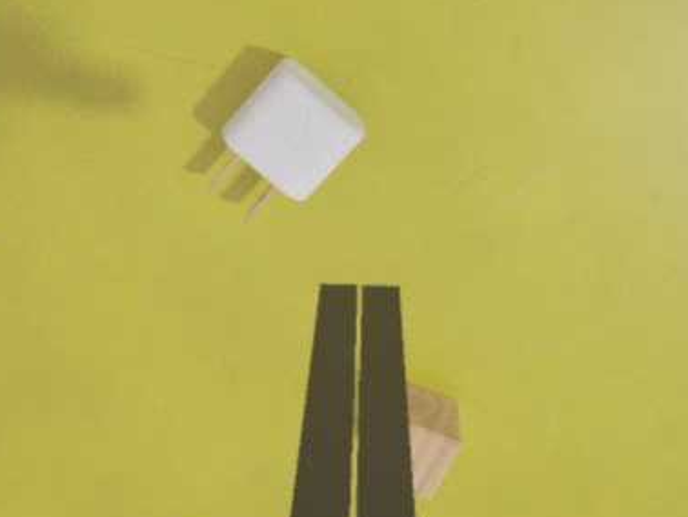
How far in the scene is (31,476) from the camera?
0.27 metres

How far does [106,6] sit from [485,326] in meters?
0.14

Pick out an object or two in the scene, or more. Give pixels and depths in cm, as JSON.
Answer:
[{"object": "cube", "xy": [432, 437], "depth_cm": 22.6}, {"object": "plug", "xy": [290, 133], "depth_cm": 19.6}]

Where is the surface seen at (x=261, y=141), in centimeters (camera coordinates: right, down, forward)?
(-2.1, -3.0, 19.7)

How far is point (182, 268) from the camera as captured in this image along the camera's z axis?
0.766ft

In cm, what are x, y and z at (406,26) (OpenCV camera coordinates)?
(1.6, -6.0, 20.1)

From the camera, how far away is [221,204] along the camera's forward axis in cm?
22.4

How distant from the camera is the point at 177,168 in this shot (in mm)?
221

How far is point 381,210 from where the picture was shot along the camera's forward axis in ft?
0.73

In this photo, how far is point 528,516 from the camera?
262 mm

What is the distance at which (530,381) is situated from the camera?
242mm

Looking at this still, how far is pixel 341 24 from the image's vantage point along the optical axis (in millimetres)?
201
